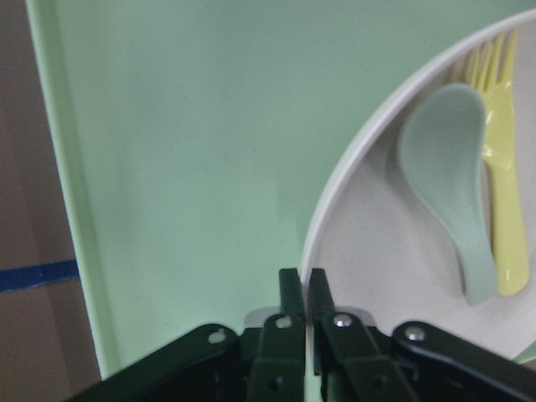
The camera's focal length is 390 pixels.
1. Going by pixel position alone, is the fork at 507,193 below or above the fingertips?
above
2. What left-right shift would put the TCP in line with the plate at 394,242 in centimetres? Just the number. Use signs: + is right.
+4.3
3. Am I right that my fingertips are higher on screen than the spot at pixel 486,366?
yes
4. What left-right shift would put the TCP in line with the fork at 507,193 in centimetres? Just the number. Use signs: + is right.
+9.5
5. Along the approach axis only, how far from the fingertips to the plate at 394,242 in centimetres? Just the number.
2.7
